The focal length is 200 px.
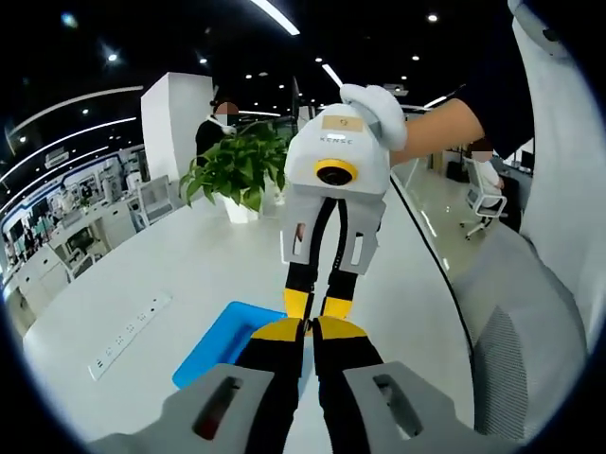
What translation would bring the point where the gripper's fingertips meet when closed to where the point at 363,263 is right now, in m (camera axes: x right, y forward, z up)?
(0.040, 0.035, 0.030)

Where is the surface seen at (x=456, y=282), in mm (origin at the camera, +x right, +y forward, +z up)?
(305, 312, -112)

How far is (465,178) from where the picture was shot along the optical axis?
12.062 feet

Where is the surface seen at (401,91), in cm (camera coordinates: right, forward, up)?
(272.2, 432.1, 395.2)

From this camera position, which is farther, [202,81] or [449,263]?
[202,81]

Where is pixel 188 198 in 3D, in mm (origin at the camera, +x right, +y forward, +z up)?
(-359, 528, 89)

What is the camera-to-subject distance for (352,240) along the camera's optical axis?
0.508 ft

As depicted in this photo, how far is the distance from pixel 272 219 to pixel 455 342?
643mm

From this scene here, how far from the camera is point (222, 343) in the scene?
246mm

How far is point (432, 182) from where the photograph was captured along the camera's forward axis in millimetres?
3956

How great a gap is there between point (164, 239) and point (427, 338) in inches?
33.11

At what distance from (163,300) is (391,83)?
19.535 feet

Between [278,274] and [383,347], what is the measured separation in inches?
10.26

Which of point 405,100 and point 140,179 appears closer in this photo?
point 140,179

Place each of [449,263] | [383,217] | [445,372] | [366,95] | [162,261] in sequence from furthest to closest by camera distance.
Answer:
[449,263] > [383,217] > [162,261] > [445,372] > [366,95]

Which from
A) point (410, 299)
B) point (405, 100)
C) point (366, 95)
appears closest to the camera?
point (366, 95)

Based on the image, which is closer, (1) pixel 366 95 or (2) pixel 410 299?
(1) pixel 366 95

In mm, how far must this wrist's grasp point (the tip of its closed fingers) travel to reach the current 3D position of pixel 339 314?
37

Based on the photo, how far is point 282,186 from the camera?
68.5 centimetres

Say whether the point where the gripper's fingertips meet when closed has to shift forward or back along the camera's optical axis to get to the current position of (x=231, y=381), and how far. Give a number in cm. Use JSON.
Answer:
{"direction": "back", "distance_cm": 6.7}

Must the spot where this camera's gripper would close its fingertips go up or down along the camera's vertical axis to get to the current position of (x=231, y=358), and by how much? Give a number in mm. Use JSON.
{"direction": "down", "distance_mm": 136}

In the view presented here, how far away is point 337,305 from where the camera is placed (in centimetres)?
14.5

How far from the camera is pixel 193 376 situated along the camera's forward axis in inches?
7.00

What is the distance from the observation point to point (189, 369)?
17.7cm

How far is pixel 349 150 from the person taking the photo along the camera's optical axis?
0.104 metres

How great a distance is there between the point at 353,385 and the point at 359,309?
293mm

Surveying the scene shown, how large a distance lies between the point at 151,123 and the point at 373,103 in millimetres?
3779
